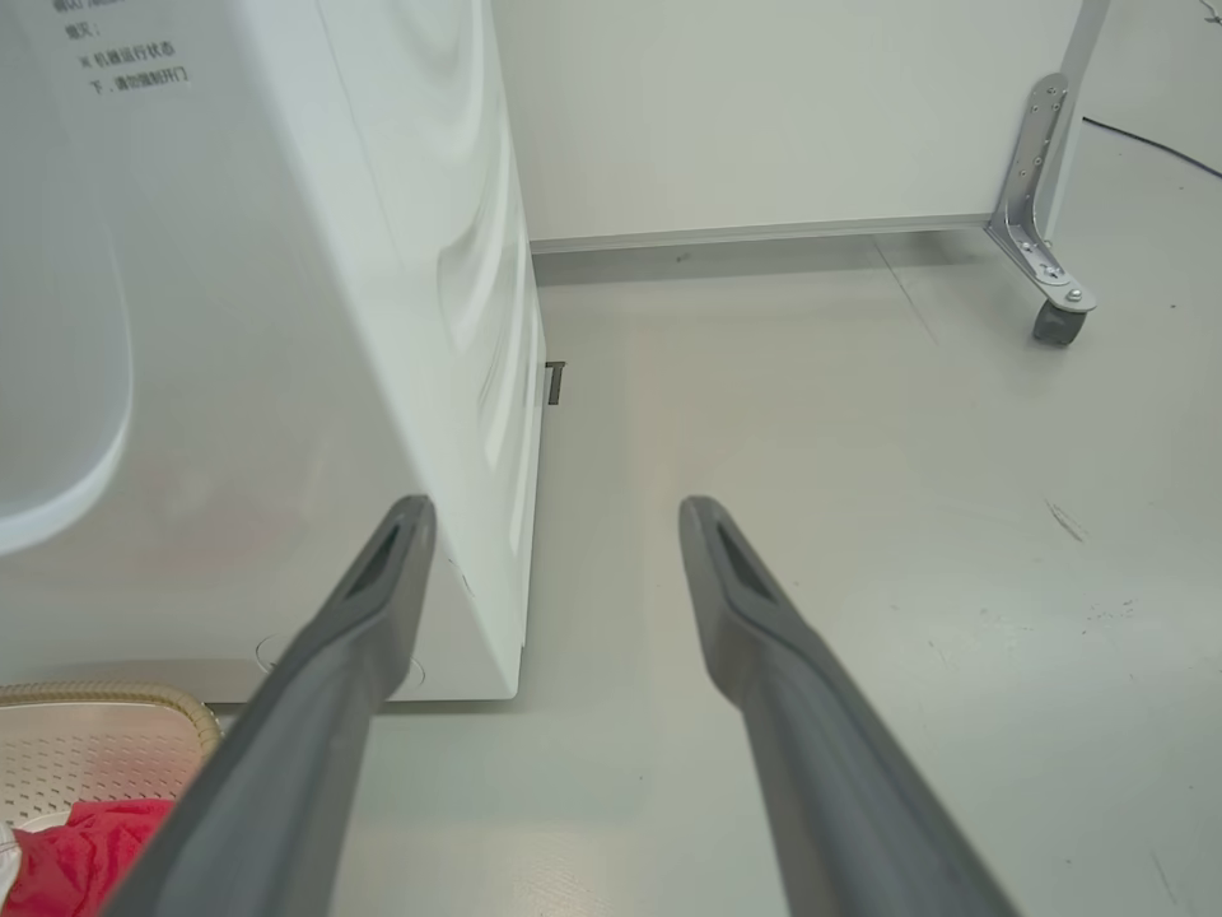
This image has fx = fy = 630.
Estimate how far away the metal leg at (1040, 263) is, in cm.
67.5
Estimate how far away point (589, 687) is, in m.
0.446
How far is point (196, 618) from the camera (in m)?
0.356
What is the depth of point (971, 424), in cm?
57.4
